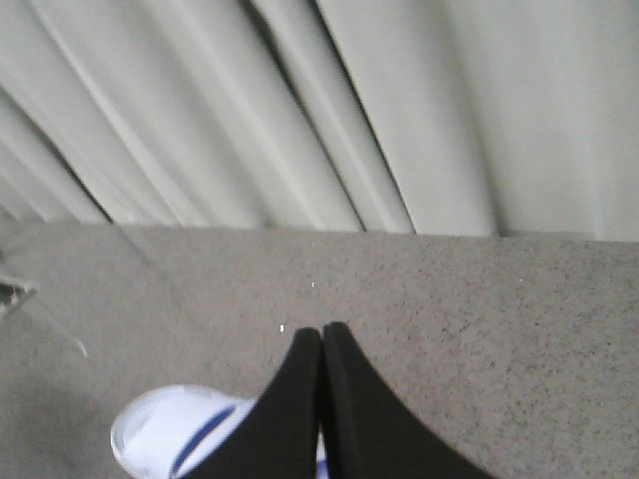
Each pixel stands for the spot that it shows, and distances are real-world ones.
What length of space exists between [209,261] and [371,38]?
423 mm

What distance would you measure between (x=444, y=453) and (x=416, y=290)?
0.469 meters

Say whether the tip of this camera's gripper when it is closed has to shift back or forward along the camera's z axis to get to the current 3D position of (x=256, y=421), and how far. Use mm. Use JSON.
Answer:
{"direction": "back", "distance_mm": 42}

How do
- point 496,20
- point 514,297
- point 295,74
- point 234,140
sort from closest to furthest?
point 496,20, point 514,297, point 295,74, point 234,140

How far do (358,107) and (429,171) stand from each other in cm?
10.1

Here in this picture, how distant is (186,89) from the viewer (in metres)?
0.631

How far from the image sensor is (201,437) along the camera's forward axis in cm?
40.9

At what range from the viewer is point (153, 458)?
1.406 feet

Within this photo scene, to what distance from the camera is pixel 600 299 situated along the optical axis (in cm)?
43.2

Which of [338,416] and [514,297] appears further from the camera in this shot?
[514,297]

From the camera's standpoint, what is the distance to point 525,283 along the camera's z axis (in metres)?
0.477

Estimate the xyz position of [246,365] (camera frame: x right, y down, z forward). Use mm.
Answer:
(-84, 149, 535)

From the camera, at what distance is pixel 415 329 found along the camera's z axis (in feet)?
1.588

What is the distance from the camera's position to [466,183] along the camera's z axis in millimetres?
509

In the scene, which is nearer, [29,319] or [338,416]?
[338,416]

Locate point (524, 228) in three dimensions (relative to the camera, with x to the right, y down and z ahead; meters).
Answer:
(0.215, -0.001, 0.526)

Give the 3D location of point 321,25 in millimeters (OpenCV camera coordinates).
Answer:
(-1, -195, 469)

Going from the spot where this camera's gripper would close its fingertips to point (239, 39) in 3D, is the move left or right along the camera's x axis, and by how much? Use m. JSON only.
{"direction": "left", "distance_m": 0.091}

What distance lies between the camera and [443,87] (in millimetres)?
453

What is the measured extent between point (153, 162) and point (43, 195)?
0.447 metres

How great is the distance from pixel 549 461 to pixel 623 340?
0.120 metres

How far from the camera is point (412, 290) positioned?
0.526 metres

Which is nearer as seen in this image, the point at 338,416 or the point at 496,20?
the point at 338,416

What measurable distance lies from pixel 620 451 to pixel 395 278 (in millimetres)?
265

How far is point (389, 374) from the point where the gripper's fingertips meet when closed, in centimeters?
35.8

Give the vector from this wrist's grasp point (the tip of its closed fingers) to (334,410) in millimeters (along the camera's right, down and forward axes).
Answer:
(1, -2, -38)

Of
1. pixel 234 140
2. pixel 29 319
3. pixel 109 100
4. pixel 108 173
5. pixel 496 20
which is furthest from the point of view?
pixel 108 173
